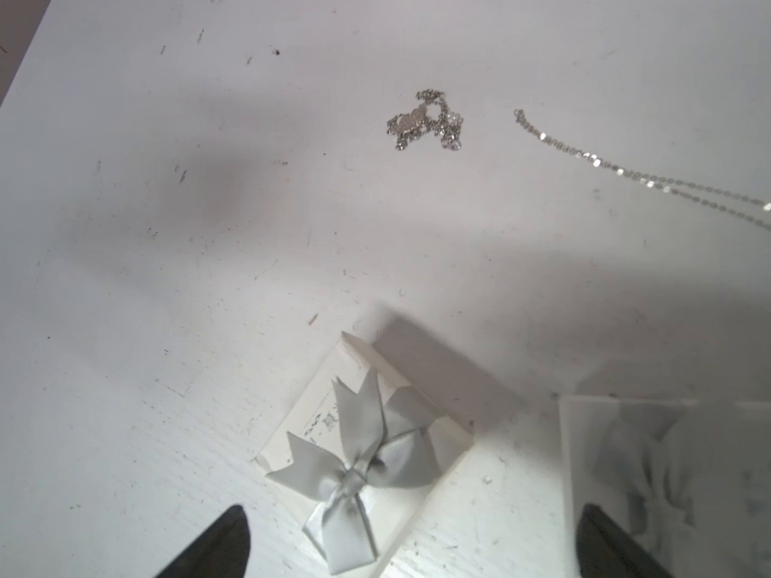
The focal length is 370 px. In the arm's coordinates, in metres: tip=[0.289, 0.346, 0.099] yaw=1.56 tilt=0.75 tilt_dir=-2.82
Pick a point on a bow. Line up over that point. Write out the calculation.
Bow: pixel (389, 453)
Spot straight below the gripper: (468, 472)
Gap right in the image ≈ -0.025 m
Gap up in the image ≈ 0.011 m
Image right, in the arm's axes = (cos(yaw), sin(yaw)) = (cos(1.56), sin(1.56)) = (0.011, 1.000)
Image up, in the arm's axes = (-sin(yaw), cos(yaw)) = (-1.000, 0.011)
Move = gap right × image right + gap up × image up = -0.025 × (0.011, 1.000) + 0.011 × (-1.000, 0.011) = (-0.011, -0.025) m
Target = tip + move = (0.289, 0.346) + (-0.011, -0.025) = (0.278, 0.321) m
Length of the move = √((-0.011)² + (-0.025)²) = 0.027 m
Already lined up (within 0.02 m)? 0.027 ≥ 0.02, so no
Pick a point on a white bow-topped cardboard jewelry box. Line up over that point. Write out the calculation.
White bow-topped cardboard jewelry box: pixel (392, 505)
Spot straight below the gripper: (468, 472)
Gap right in the image ≈ -0.025 m
Gap up in the image ≈ -0.008 m
Image right, in the arm's axes = (cos(yaw), sin(yaw)) = (cos(1.56), sin(1.56)) = (0.011, 1.000)
Image up, in the arm's axes = (-sin(yaw), cos(yaw)) = (-1.000, 0.011)
Move = gap right × image right + gap up × image up = -0.025 × (0.011, 1.000) + (-0.008) × (-1.000, 0.011) = (0.008, -0.025) m
Target = tip + move = (0.289, 0.346) + (0.008, -0.025) = (0.297, 0.321) m
Length of the move = √(0.008² + (-0.025)²) = 0.026 m
Already lined up (within 0.02 m)? 0.026 ≥ 0.02, so no
